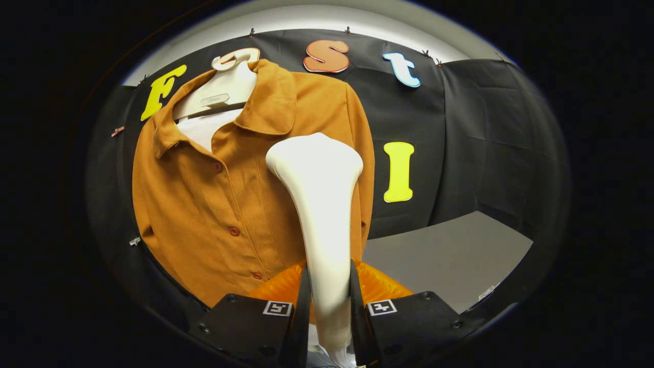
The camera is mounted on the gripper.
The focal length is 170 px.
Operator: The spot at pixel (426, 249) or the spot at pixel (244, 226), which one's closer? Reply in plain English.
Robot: It's the spot at pixel (244, 226).
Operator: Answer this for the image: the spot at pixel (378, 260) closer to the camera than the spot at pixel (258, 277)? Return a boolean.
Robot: False
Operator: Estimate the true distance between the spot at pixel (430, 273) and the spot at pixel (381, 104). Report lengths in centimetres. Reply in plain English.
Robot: Roughly 74.9 cm.
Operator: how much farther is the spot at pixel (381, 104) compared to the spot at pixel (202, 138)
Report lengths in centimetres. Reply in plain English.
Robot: By about 48.3 cm.
